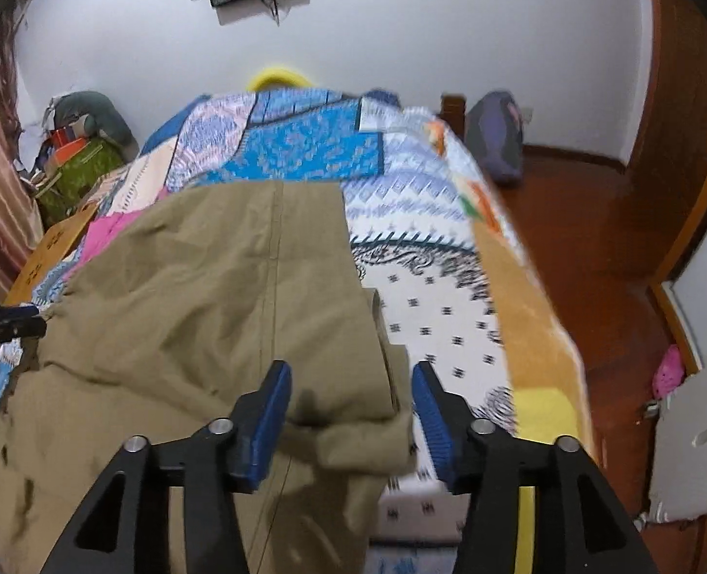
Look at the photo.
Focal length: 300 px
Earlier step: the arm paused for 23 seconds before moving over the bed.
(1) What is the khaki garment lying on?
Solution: The khaki garment is lying on a bed with a colourful patchwork cover.
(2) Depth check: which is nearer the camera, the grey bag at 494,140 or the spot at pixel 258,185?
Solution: spot at pixel 258,185
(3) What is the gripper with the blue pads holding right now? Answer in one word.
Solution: Nothing
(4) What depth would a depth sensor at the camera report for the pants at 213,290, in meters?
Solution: 0.194
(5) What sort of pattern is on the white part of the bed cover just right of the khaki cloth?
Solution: Small dark marks in rows
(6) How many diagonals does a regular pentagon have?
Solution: A regular pentagon has five diagonals.
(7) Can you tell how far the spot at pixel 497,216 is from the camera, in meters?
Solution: 0.367
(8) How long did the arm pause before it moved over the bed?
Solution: The arm paused for 23 seconds.
